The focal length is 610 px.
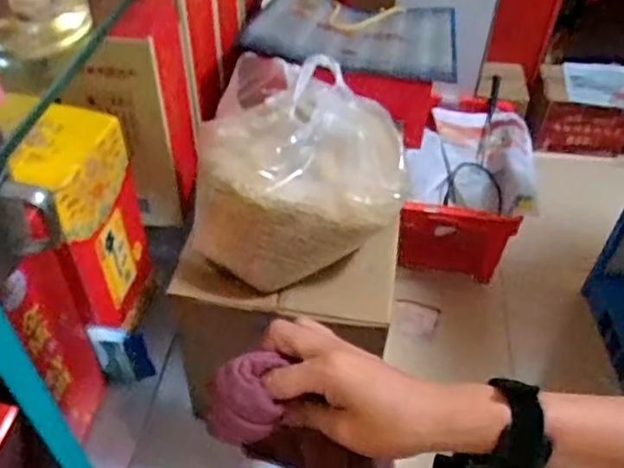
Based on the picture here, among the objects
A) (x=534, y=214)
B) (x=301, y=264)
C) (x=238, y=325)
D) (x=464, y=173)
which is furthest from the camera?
(x=464, y=173)

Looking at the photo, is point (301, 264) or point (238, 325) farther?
point (238, 325)

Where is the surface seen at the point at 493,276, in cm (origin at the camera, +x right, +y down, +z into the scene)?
(58.5, 13.8, 196.7)

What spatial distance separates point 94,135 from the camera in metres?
0.56

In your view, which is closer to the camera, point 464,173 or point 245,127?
point 245,127

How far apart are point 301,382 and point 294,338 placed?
0.131 ft

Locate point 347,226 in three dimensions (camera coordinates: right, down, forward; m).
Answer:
(0.037, -0.008, 0.640)

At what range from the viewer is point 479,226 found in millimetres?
1785

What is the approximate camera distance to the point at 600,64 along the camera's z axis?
8.053ft

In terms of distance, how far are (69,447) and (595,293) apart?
73.47 inches

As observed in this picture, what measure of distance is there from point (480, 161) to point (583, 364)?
0.78 metres

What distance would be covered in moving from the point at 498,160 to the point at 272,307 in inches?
63.48

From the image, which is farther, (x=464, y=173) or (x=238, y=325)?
(x=464, y=173)

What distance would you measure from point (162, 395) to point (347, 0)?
0.69m

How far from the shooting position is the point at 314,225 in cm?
63.0

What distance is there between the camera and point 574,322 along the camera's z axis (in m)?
2.03

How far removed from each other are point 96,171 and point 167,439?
415mm

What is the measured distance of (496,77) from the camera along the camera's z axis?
7.682 ft

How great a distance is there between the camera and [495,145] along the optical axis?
82.45 inches

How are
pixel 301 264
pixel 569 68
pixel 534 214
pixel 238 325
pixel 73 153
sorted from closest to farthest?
pixel 73 153 → pixel 301 264 → pixel 238 325 → pixel 534 214 → pixel 569 68

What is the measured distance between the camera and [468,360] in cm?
200.9

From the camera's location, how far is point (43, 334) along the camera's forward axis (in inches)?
20.21

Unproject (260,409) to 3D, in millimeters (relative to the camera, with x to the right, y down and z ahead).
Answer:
(-34, 117, 405)
